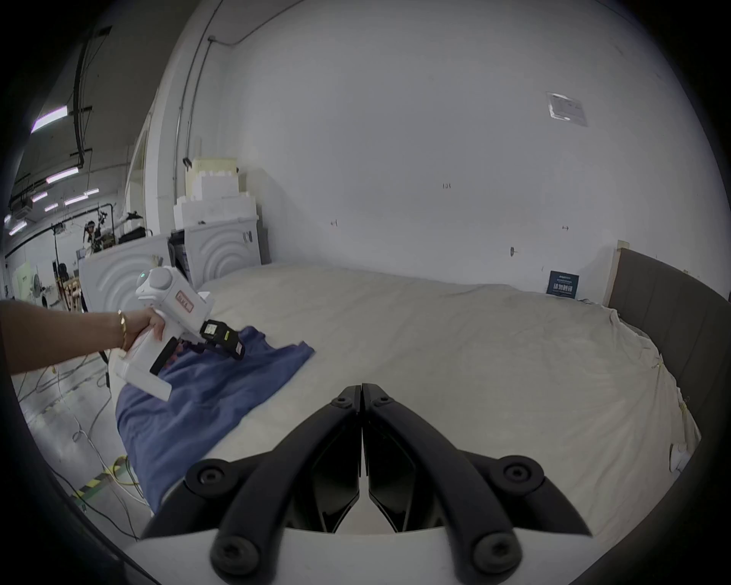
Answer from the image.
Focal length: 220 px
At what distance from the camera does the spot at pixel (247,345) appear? 19.4 inches
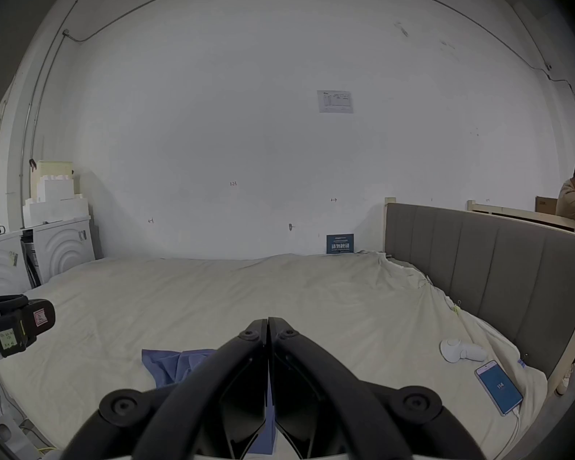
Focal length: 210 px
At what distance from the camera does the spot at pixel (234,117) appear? 45.2 inches
